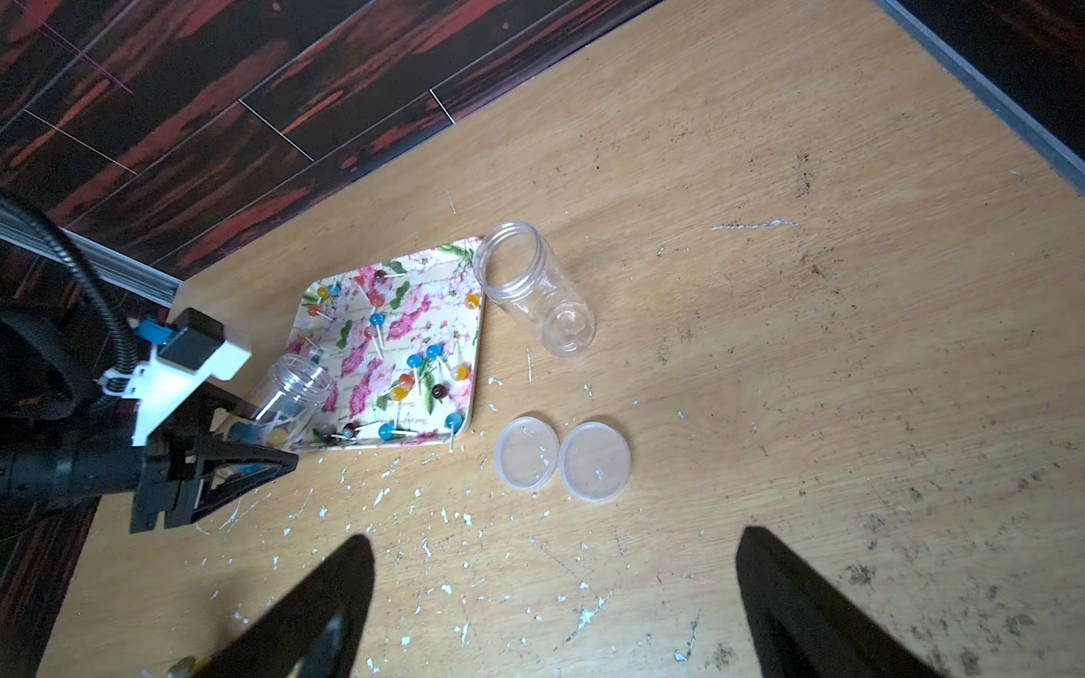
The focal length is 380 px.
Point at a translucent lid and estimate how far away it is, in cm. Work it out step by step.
Location: (597, 462)
Opposite edges: (558, 462), (630, 462)
Size in pixels = 630 - 558 = 72 px
Real size: about 5.7 cm
Depth = focal length * real size / size in pixels = 380 * 5.7 / 72 = 30.1 cm
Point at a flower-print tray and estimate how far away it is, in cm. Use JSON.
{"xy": [424, 288], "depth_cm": 44.5}
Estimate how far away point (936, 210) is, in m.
0.27
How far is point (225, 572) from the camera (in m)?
0.41
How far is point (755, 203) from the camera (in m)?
0.32
